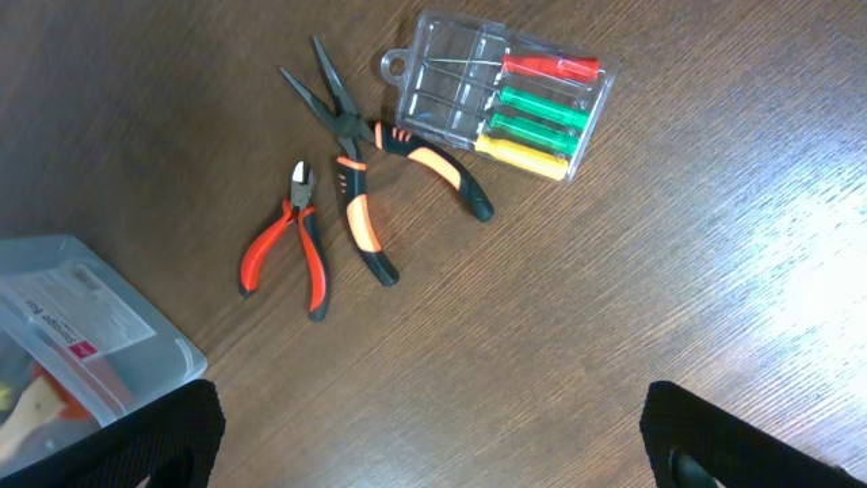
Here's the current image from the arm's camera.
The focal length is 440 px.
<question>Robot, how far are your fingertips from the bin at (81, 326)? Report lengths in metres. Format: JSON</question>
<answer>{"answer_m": 0.313}</answer>
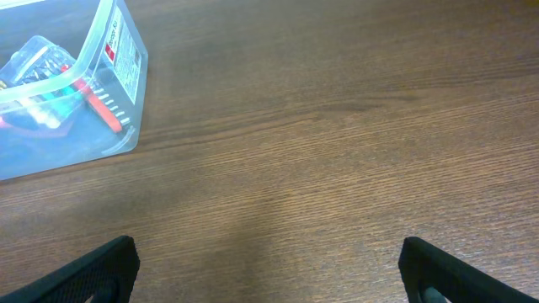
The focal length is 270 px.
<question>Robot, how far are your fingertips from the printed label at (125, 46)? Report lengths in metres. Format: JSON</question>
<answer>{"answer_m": 0.267}</answer>
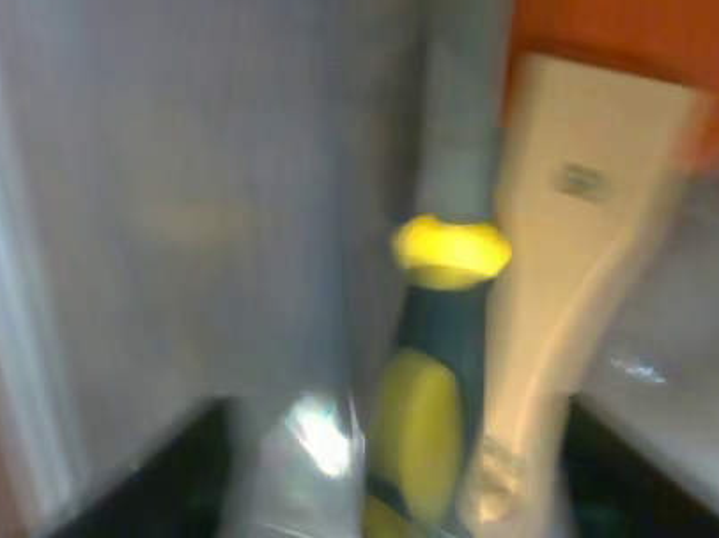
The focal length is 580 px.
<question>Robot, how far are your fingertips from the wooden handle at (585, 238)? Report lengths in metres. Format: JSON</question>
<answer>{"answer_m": 0.066}</answer>
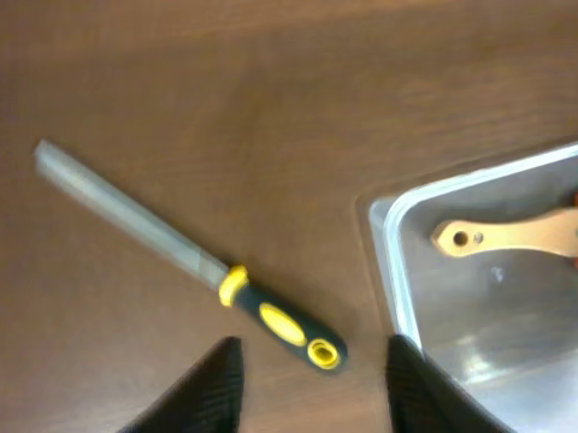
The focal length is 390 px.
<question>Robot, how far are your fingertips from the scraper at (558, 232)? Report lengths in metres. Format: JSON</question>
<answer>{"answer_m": 0.253}</answer>
